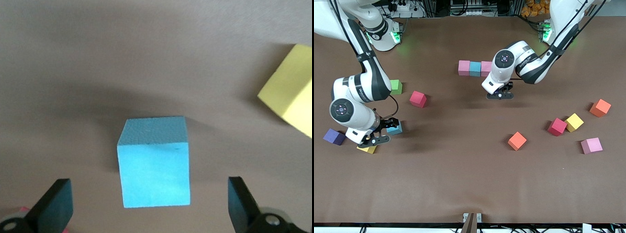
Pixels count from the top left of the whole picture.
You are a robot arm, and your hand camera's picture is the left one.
Robot, is the blue cube at [154, 162] under 3 cm from your finger tips?
No

